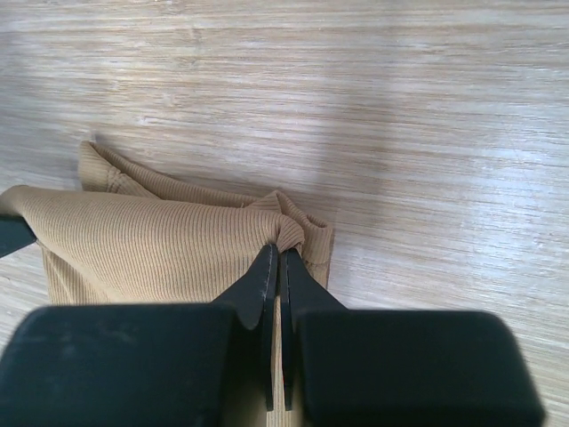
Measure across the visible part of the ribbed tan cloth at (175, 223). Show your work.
Real size ~ 14.7 cm
Edges: (28, 223), (325, 223)
Size in pixels = 325 - 28 = 297 px
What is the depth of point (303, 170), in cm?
15.7
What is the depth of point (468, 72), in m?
0.123
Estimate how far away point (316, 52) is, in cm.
13.8
